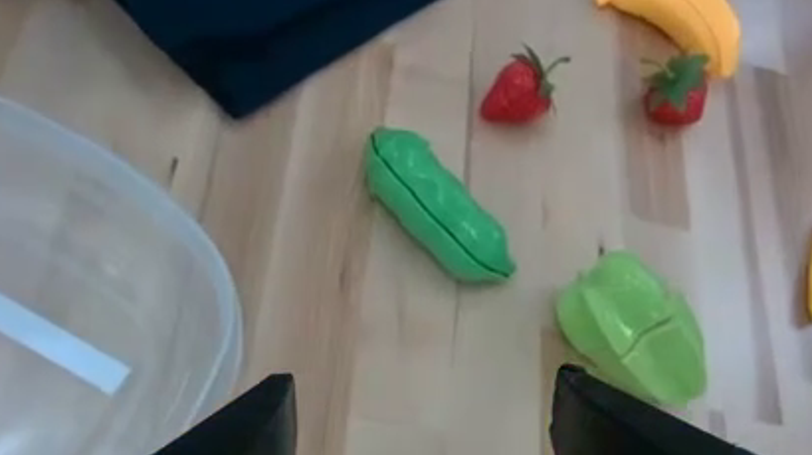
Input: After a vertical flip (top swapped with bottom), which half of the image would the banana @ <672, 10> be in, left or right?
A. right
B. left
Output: A. right
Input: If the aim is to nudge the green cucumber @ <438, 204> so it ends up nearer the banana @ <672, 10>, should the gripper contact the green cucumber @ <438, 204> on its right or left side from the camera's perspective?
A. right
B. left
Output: B. left
